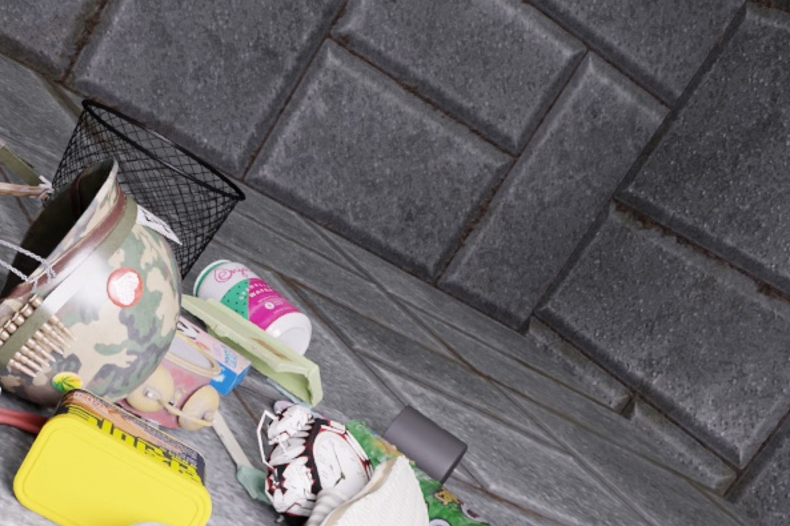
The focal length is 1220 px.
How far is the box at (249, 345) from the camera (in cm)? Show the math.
Endpoints: (183, 295), (323, 396)
True size ≈ 20.7 cm
Apparent size = √((323 - 183)² + (396 - 295)²) = 173 px
Distance = focal length · true size / apparent size = 1220 · 20.7 / 173 = 146.0 cm
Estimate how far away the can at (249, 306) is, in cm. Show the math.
Endpoints: (200, 271), (311, 333)
True size ≈ 16.8 cm
Apparent size = √((311 - 200)² + (333 - 271)²) = 127 px
Distance = focal length · true size / apparent size = 1220 · 16.8 / 127 = 161.4 cm
